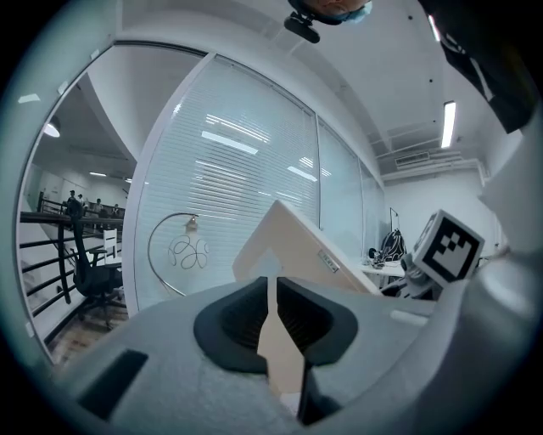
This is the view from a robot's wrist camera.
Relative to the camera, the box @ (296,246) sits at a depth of 8.2 inches.
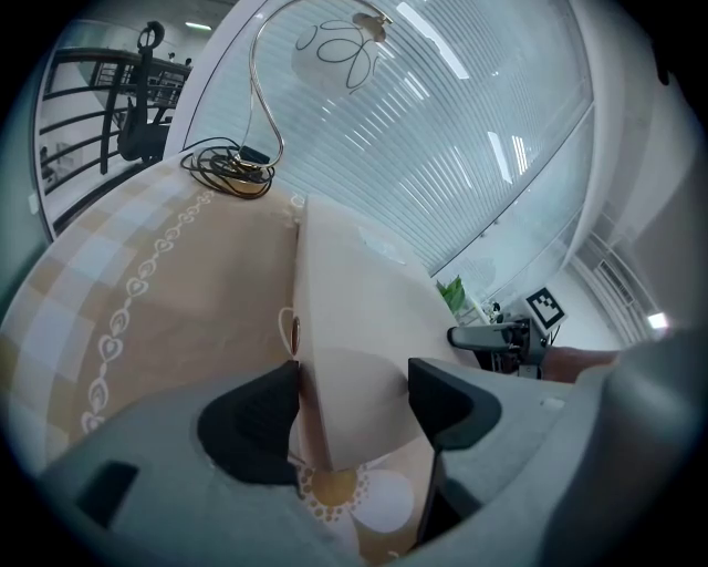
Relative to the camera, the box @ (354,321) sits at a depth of 4.3 inches.
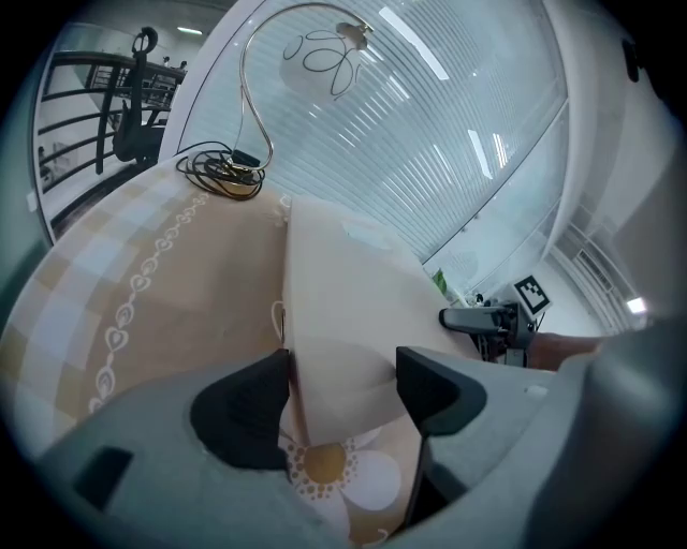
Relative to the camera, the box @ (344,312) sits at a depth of 4.4 inches.
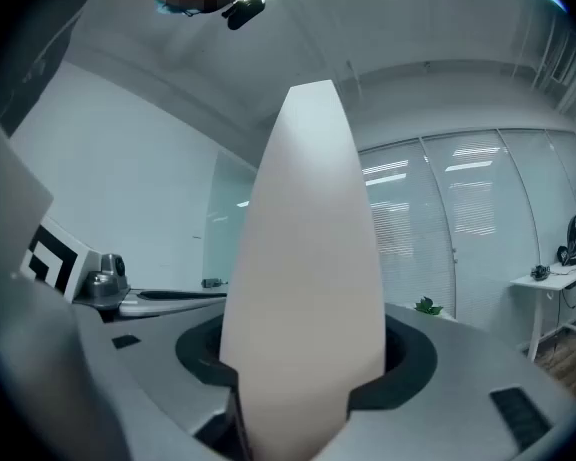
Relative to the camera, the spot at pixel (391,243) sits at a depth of 48.3 inches.
